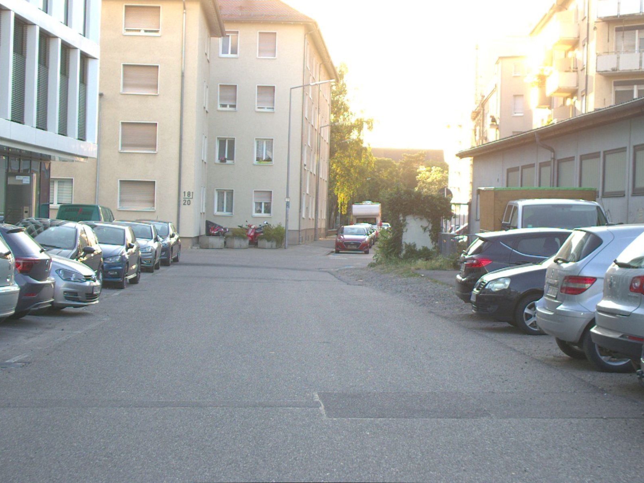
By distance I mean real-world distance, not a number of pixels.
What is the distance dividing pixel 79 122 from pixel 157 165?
68.7 feet

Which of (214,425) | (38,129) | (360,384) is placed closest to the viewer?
(214,425)

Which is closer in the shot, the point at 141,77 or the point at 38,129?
the point at 38,129

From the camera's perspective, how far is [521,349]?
16802mm

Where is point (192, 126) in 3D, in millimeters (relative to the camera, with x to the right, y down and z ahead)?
(-6177, -5446, 65698)

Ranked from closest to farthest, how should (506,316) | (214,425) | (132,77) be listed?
(214,425) → (506,316) → (132,77)

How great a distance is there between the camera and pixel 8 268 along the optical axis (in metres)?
17.1

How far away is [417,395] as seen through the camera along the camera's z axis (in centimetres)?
1223

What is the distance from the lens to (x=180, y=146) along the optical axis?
65644mm

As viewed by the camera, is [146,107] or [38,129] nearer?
[38,129]

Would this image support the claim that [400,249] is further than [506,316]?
Yes

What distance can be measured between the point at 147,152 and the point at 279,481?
192ft

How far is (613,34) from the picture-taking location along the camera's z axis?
72.0m

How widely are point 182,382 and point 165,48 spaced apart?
177 ft

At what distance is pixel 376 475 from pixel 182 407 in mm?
3266

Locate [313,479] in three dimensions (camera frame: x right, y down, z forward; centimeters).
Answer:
(-5, 141, 825)

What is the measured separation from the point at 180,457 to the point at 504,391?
4.45 meters

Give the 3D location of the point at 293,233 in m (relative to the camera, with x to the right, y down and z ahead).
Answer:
(-1.53, -0.41, 73.71)

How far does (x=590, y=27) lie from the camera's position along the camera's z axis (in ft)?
258

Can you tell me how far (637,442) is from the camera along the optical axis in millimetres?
9673

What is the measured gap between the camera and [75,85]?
144 ft

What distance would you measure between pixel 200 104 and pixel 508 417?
5581 cm

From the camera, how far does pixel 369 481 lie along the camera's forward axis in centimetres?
813
